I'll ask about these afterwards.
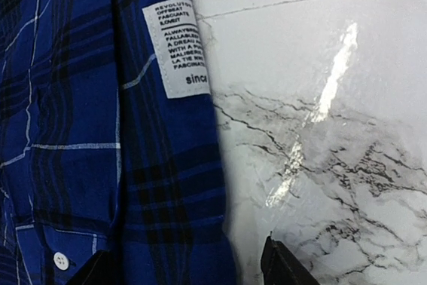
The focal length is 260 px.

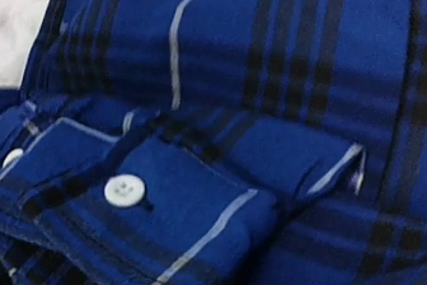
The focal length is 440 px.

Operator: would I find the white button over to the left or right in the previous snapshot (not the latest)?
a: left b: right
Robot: a
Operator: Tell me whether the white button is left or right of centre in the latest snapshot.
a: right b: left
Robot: b
